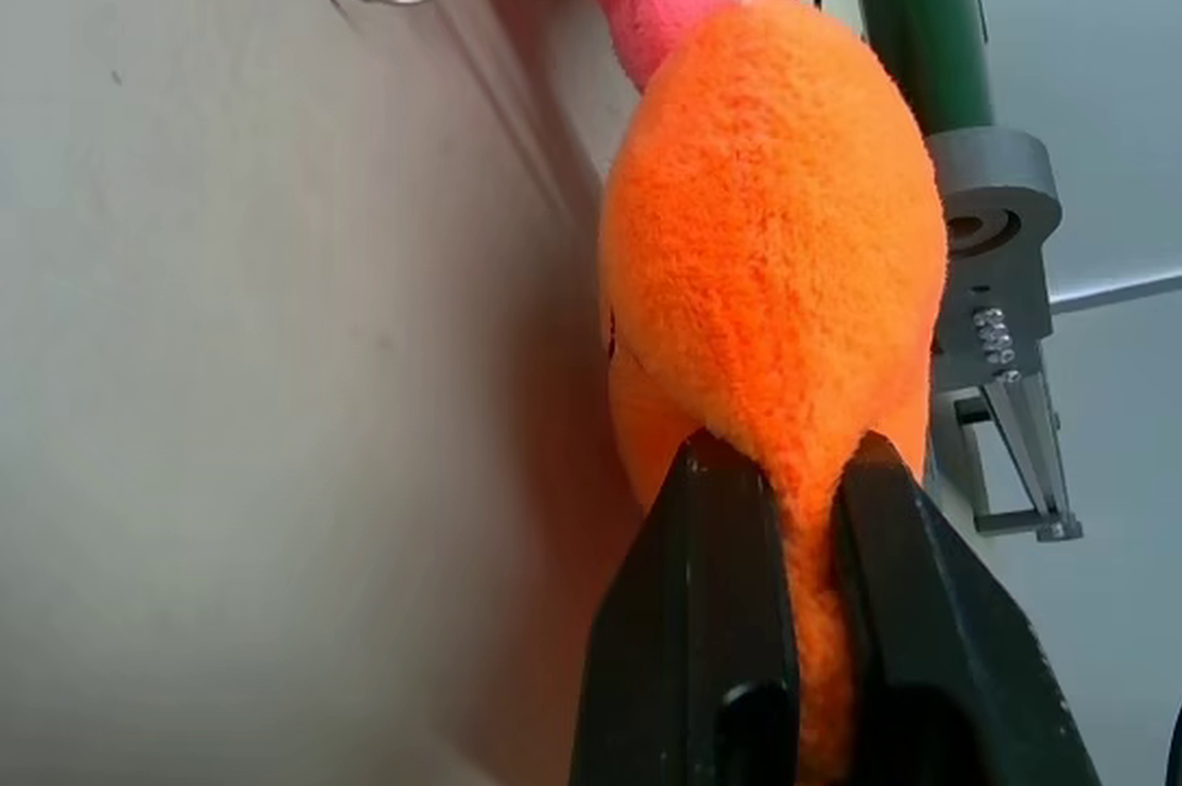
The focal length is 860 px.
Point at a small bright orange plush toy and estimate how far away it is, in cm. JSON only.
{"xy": [774, 231], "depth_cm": 8.2}
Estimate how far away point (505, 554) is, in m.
0.110
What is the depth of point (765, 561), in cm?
6.8
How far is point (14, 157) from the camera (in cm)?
6.4
